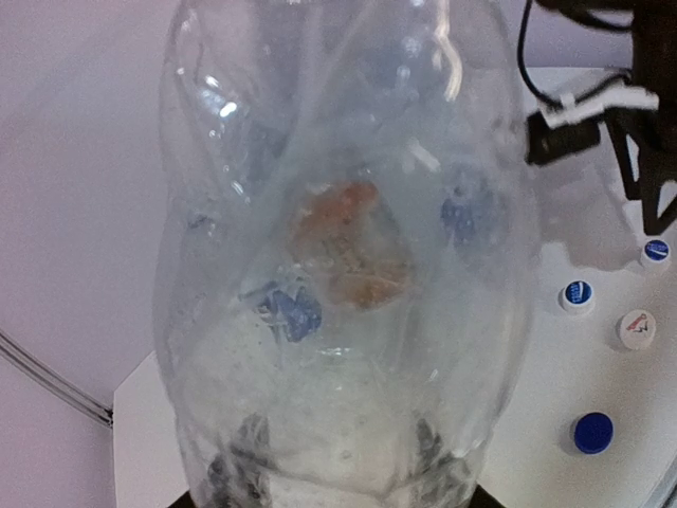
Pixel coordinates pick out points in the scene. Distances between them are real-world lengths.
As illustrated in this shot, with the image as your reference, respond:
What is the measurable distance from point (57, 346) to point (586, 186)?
3.003 ft

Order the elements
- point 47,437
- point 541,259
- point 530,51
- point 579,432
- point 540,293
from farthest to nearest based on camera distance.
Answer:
point 530,51 → point 47,437 → point 541,259 → point 540,293 → point 579,432

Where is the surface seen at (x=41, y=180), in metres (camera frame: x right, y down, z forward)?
(-0.508, -0.117, 0.472)

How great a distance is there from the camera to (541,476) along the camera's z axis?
0.642ft

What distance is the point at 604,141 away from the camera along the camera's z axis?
1.214 feet

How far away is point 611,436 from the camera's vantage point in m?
0.182

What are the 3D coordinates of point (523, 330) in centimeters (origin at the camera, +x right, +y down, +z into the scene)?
(16.7, 7.4, 28.7)

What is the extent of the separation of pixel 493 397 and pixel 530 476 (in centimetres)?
7.3

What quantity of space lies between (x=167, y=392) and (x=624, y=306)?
2.088 feet

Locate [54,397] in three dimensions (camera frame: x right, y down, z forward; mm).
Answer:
(-572, 304, 534)

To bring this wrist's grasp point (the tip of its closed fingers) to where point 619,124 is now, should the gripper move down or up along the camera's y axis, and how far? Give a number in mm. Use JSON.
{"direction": "up", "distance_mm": 137}

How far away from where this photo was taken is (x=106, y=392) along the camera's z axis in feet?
2.064

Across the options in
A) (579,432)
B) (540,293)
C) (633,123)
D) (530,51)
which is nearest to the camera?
(633,123)

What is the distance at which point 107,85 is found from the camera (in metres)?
0.483

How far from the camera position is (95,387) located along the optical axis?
2.016ft

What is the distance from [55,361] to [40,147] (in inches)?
16.59

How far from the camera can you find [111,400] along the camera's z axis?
2.093 ft

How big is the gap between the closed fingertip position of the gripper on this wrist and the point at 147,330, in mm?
680

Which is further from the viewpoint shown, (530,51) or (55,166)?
(530,51)

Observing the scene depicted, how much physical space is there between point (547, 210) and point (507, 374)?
0.203m

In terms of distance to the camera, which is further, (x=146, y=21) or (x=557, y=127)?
(x=146, y=21)

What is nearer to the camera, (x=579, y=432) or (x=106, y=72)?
(x=579, y=432)

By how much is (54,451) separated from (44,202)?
1.444 feet

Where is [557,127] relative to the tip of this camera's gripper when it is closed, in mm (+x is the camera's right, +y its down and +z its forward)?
(128, -122, 81)

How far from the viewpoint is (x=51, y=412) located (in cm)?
49.5

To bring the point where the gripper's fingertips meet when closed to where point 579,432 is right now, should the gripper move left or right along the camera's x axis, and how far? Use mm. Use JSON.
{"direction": "right", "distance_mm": 176}

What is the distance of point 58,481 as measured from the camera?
15.12 inches
